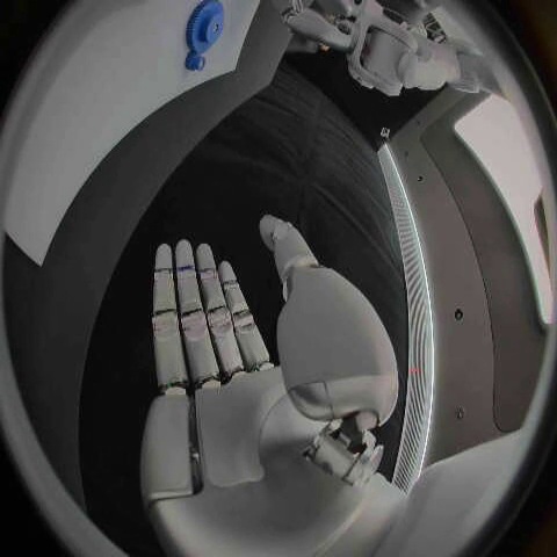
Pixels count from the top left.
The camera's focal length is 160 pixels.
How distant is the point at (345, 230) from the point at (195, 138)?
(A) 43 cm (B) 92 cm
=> (B) 92 cm
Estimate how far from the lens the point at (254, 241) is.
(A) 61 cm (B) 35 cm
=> (A) 61 cm
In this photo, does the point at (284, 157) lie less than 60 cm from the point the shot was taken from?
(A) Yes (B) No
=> (B) No
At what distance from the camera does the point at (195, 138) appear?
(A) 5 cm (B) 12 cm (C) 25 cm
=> (C) 25 cm
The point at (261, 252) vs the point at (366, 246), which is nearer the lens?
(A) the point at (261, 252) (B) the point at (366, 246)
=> (A) the point at (261, 252)
